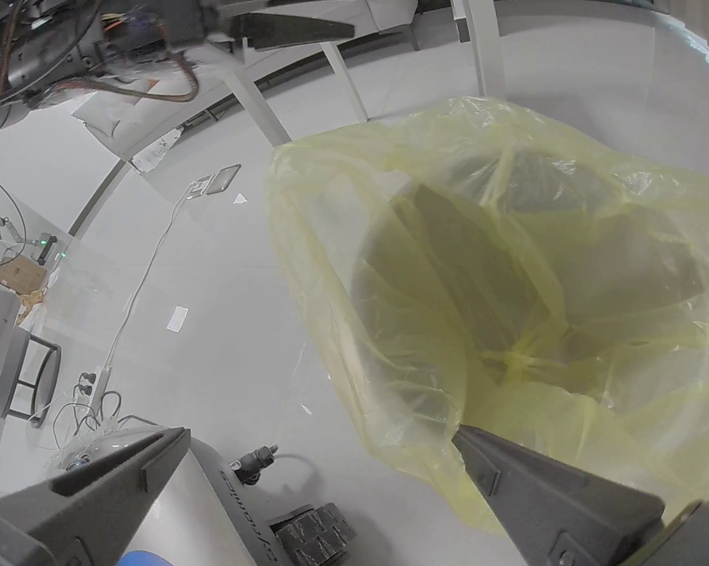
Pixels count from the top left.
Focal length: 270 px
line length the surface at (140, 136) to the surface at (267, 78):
1.10 meters.
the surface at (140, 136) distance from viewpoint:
1.50 meters.
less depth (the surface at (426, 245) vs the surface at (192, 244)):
The surface at (426, 245).
